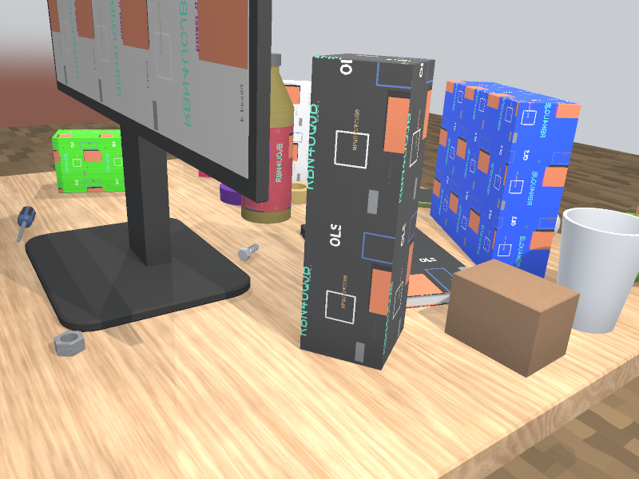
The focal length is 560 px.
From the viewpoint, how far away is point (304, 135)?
0.859 meters

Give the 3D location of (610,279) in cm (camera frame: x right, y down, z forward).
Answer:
(23.9, 3.2, 45.6)

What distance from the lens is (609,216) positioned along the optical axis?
0.498 m

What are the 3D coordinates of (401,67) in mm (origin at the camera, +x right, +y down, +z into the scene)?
(50, -104, 338)

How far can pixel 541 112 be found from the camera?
51.9 centimetres

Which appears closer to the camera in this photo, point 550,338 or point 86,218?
point 550,338

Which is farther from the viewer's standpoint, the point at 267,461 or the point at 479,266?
the point at 479,266

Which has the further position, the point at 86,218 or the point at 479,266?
the point at 86,218

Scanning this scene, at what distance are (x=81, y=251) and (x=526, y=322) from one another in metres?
0.429

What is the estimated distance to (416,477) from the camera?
1.038ft

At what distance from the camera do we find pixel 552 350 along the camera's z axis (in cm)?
42.7

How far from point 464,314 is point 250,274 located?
8.60 inches

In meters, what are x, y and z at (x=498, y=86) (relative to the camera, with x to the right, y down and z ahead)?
(0.211, -0.180, 0.653)

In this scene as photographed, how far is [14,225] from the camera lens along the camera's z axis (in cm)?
65.3

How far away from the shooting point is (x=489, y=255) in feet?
1.886

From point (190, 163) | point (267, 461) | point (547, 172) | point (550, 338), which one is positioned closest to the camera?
point (267, 461)

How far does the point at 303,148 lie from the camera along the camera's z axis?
86.7 cm

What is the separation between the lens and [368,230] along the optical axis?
0.380 meters

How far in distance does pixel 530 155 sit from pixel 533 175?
0.021 metres

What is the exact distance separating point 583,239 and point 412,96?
0.210 m

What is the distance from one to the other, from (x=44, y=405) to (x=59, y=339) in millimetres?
65

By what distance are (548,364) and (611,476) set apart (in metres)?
0.992

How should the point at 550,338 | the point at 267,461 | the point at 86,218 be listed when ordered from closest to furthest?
the point at 267,461
the point at 550,338
the point at 86,218
